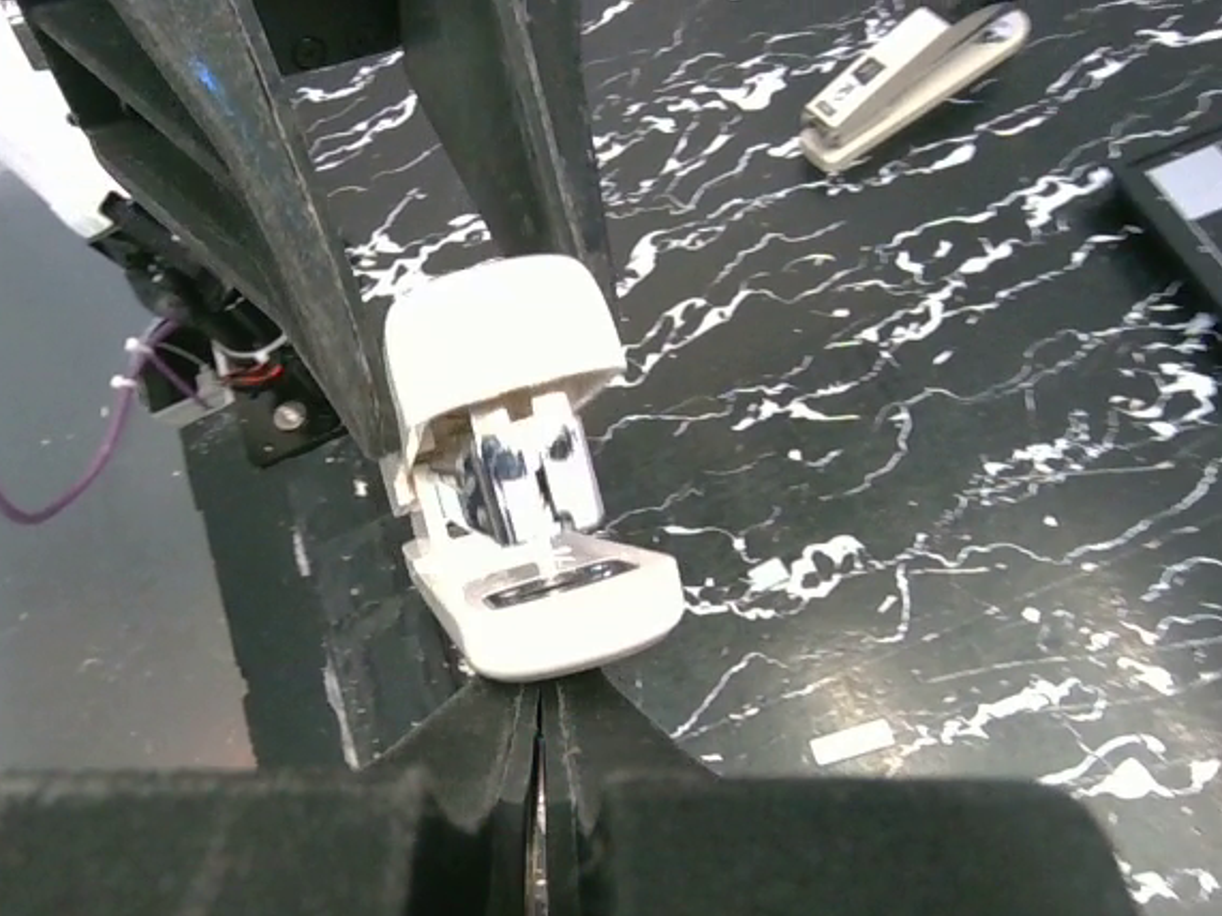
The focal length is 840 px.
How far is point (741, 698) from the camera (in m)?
0.41
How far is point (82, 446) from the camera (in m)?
0.56
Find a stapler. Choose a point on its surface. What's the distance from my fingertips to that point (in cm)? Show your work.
Where the fingertips would meet: at (542, 629), depth ≈ 14.9 cm
Stapler: at (499, 347), depth ≈ 10.1 cm
Forward = object depth − fingertip depth = 10.1 − 14.9 = -4.8 cm
Right of the fingertips ≈ -0.5 cm
Down from the fingertips ≈ -4.0 cm
Total distance = √(forward² + right² + down²) = √((-4.8)² + (-0.5)² + (-4.0)²) = 6.3 cm
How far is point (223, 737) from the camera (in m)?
0.47
